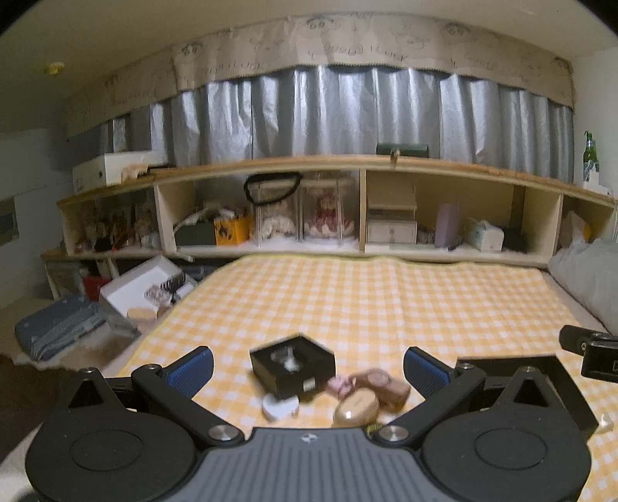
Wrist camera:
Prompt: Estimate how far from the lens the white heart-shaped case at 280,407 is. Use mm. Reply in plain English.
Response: From where the picture was taken, the white heart-shaped case at 280,407 is about 377 mm away.

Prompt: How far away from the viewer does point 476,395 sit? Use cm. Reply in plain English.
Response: The depth of point 476,395 is 8.1 cm.

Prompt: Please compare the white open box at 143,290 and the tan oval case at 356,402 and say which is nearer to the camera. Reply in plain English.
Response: Looking at the white open box at 143,290 and the tan oval case at 356,402, the camera sits closer to the tan oval case.

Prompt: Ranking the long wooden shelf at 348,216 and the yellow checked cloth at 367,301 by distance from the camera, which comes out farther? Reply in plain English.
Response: Of the long wooden shelf at 348,216 and the yellow checked cloth at 367,301, the more remote from the camera is the long wooden shelf.

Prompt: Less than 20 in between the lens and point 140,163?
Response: No

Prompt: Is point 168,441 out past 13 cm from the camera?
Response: No

